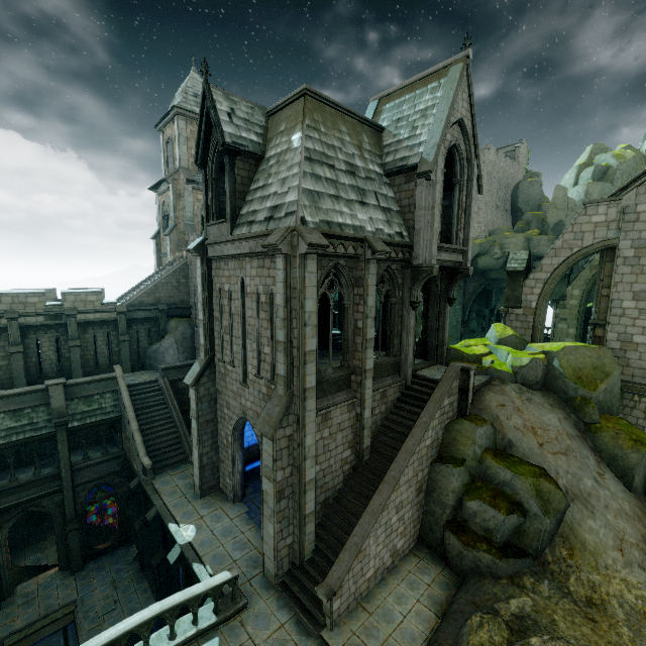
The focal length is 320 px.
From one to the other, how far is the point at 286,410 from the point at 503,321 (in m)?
16.2

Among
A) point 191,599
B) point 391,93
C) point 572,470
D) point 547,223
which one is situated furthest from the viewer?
point 547,223

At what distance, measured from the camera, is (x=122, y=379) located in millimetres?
20578

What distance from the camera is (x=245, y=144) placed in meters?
13.4

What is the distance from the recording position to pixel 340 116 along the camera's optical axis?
1456 cm

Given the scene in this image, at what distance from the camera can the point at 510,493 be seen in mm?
12391

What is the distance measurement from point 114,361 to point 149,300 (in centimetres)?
514

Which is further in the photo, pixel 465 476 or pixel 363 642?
pixel 465 476

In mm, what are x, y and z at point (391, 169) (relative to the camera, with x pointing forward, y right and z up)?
(15141, 3194, 7215)

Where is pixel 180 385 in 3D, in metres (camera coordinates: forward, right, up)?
(23.91, -10.57, -4.59)

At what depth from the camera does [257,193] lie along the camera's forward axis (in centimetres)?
1317

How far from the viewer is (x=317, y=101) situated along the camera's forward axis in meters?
13.7

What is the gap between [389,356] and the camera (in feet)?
51.0

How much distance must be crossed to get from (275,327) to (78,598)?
1952 cm

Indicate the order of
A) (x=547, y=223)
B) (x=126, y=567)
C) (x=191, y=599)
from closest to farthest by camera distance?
1. (x=191, y=599)
2. (x=126, y=567)
3. (x=547, y=223)

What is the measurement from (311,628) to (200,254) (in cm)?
1472

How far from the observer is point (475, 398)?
588 inches

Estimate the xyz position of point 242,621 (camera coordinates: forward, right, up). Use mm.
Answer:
(10570, -2626, -9761)

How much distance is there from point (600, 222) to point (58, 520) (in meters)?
34.1

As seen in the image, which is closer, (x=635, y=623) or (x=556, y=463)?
(x=635, y=623)

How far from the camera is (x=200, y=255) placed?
49.4 feet

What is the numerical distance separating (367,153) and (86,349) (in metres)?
22.2

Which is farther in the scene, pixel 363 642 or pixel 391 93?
pixel 391 93
